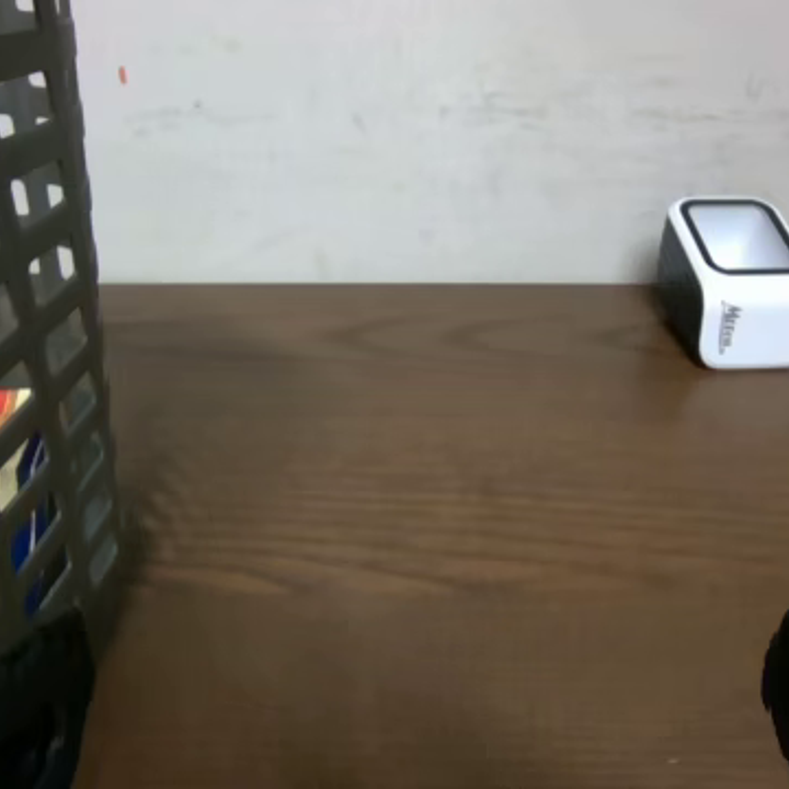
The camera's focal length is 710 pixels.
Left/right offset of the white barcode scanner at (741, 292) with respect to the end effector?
209 mm right
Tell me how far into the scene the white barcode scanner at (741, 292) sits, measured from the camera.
around 467 mm
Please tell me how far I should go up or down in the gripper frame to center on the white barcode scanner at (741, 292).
73 mm down
